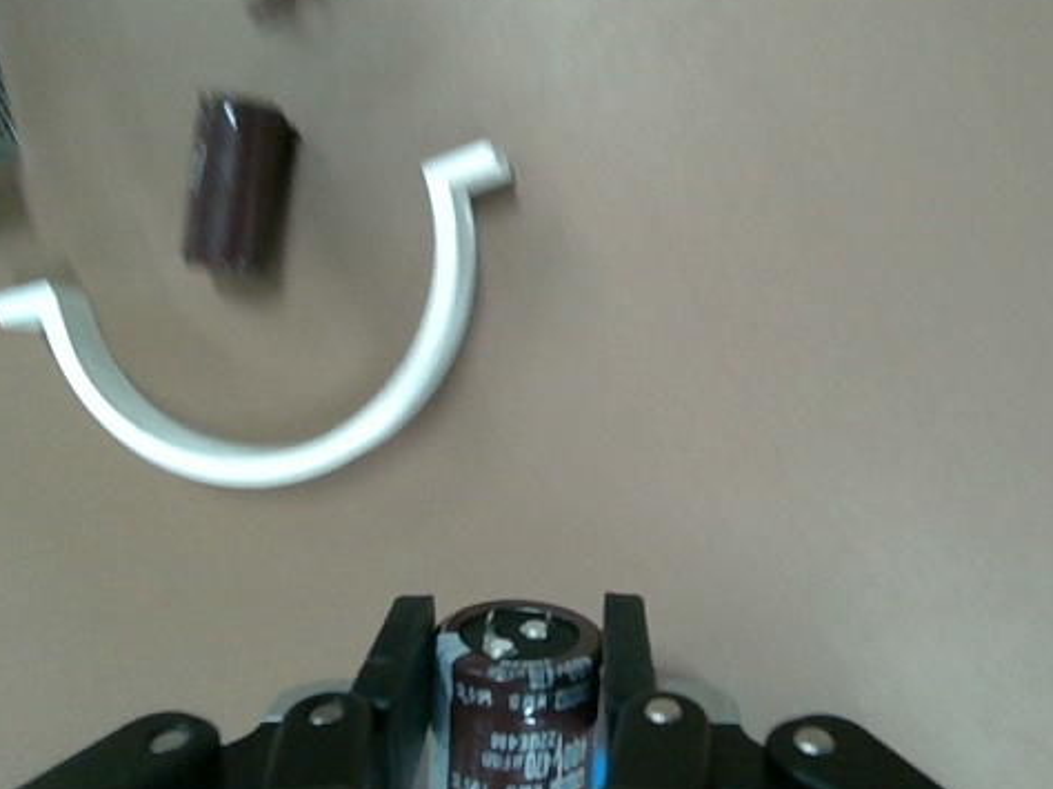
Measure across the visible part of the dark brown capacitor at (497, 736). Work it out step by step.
Physical size ≈ 2.6 cm
Opposite edges: (439, 734), (594, 741)
Size in the image = √((594 − 439)² + (741 − 734)²) = 155 px
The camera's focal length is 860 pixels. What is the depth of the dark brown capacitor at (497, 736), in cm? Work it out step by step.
Depth = focal length × physical size ÷ size in the image = 860 × 2.6 ÷ 155 = 14.4 cm
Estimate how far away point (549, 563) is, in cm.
31.9
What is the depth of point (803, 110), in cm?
30.2
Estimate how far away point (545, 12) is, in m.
0.311
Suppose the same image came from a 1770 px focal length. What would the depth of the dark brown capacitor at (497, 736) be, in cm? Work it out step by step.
Depth = focal length × physical size ÷ size in the image = 1770 × 2.6 ÷ 155 = 29.7 cm
